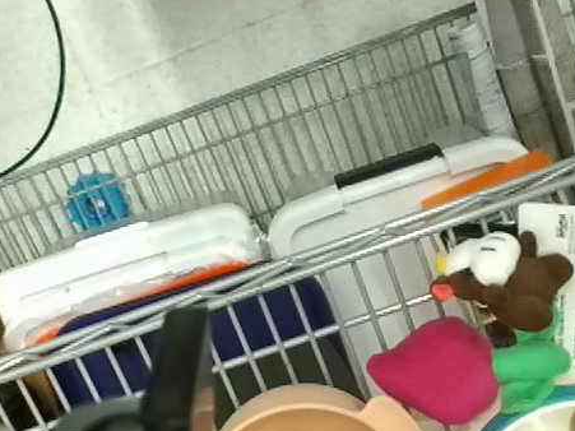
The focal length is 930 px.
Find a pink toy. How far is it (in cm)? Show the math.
Pixel: (431, 372)
Opposite edges: (413, 333), (468, 421)
Apparent size = √((468 - 413)² + (421 - 333)²) = 104 px
Actual size ≈ 6.1 cm
Distance from the camera = focal length · actual size / apparent size = 930 · 6.1 / 104 = 54.5 cm
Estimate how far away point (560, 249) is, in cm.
54.4
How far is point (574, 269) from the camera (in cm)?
54.3
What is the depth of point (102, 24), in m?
1.22
